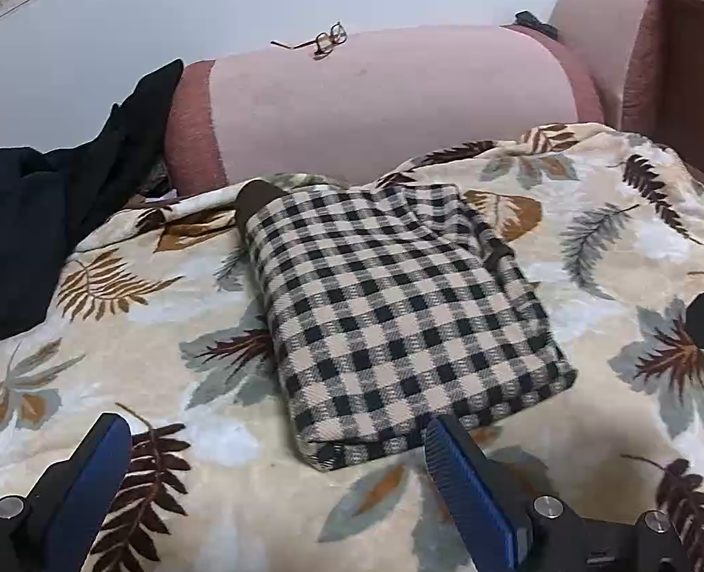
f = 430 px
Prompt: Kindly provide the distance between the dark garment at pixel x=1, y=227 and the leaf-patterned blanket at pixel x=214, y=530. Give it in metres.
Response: About 0.444 metres.

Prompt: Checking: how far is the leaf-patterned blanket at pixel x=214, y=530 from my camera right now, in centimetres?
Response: Approximately 21.8 centimetres.

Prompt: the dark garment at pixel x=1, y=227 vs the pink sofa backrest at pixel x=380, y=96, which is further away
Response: The pink sofa backrest is deeper.

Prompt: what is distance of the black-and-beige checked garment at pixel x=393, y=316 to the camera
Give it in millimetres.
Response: 304 millimetres, roughly.

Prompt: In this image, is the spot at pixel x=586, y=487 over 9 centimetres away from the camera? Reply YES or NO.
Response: YES

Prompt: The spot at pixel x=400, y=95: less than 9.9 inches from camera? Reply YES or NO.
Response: NO

